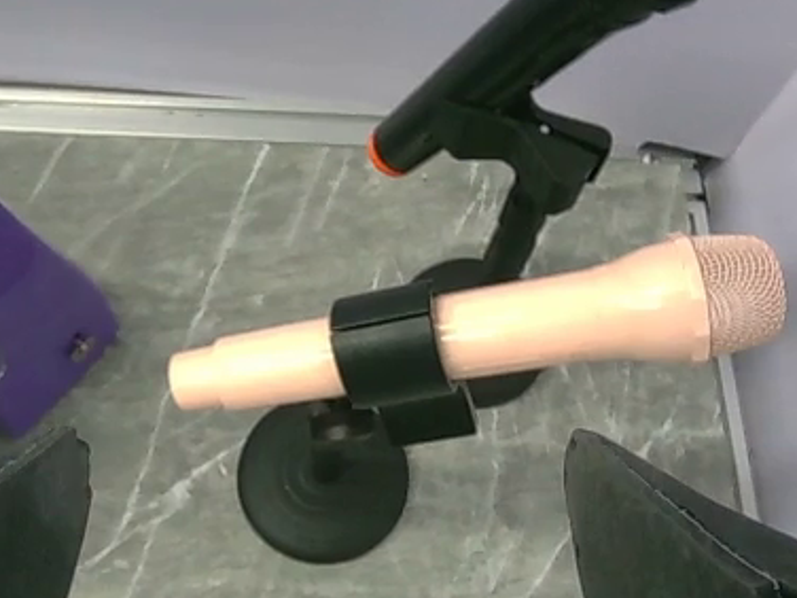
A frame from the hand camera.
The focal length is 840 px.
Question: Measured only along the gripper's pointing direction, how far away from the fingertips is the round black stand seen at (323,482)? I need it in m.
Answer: 0.19 m

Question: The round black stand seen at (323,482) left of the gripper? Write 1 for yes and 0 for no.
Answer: 1

